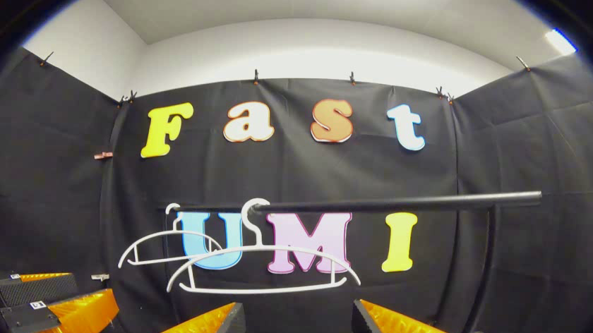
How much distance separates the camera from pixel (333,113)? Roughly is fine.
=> 110 centimetres
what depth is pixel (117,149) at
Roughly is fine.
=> 96 centimetres
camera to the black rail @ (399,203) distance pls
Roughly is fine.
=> 25 centimetres
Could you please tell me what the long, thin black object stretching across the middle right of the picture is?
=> It is a black horizontal rod, part of a rack.
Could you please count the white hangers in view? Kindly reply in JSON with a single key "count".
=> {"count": 2}
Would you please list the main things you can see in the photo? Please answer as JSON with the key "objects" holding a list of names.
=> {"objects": ["black curtain", "colourful letters", "white hangers", "black rod", "clips", "white wall", "ceiling light", "orange and black gripper fingers"]}
